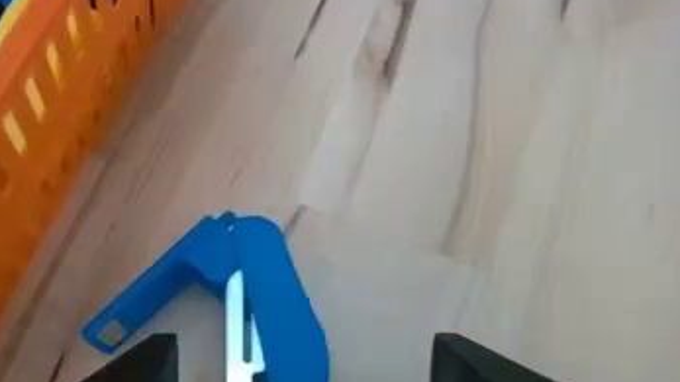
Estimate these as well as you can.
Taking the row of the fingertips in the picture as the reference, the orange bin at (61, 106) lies above it.
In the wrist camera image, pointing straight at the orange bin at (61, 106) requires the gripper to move up.
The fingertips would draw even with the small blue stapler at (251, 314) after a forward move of 0.9 cm.
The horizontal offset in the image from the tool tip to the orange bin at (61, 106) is 4.5 cm to the left.
